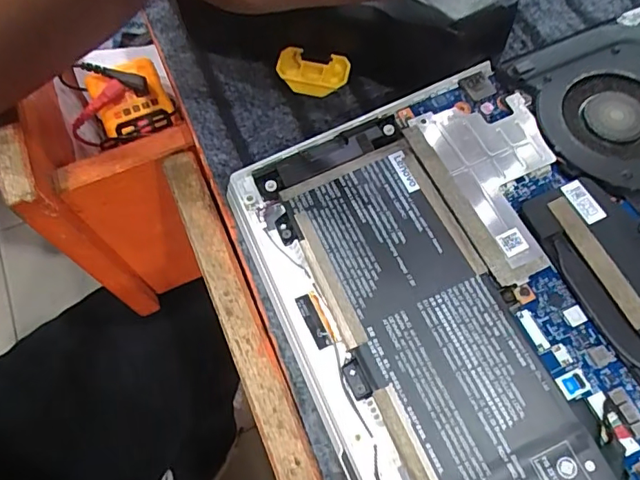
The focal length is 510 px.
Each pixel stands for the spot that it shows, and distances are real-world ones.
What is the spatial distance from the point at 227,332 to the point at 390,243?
3.27 inches

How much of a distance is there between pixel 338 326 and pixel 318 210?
0.170 ft

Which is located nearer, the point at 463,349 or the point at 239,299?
the point at 463,349

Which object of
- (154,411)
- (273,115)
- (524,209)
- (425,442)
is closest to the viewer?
(425,442)

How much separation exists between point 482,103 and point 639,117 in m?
0.072

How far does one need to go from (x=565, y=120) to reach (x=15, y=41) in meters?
0.250

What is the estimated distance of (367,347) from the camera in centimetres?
20.0

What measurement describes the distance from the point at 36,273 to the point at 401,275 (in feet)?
3.558

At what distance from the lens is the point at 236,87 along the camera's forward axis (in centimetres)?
27.7

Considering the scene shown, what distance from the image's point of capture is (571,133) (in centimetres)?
23.5

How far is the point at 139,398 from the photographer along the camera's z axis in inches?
18.43

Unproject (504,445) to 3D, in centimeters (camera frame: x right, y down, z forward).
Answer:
(6.6, 7.4, 18.3)

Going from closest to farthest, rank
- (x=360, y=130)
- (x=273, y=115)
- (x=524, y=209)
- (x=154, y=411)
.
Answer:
(x=524, y=209) → (x=360, y=130) → (x=273, y=115) → (x=154, y=411)

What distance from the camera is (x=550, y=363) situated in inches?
7.86

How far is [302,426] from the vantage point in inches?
8.31

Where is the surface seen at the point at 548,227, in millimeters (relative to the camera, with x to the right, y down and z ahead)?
(97, -5, 216)

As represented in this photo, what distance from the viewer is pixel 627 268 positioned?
20.6 cm

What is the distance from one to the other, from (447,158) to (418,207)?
28 mm

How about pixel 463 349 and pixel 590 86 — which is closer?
pixel 463 349

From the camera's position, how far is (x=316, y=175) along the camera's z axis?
0.231 m

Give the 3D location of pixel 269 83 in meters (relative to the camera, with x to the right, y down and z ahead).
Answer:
(-0.028, -0.085, 0.277)

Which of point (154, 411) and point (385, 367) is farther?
point (154, 411)

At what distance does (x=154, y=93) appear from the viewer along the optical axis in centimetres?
39.4
